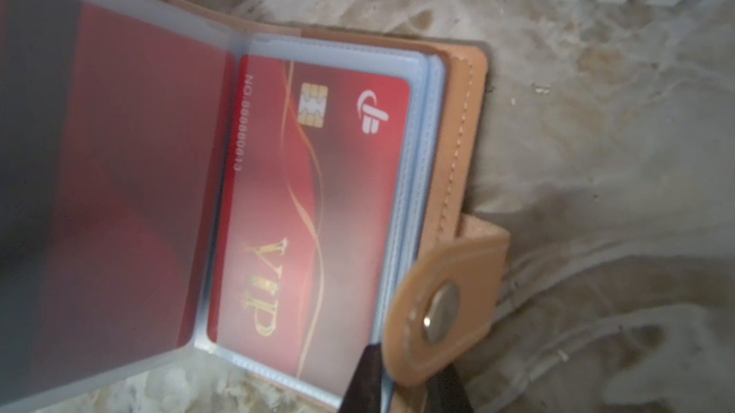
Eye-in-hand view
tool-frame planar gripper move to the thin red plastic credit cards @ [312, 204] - left by 1.1 in, up by 1.3 in
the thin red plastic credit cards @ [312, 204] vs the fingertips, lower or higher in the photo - higher
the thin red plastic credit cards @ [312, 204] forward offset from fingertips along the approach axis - 0.8 in
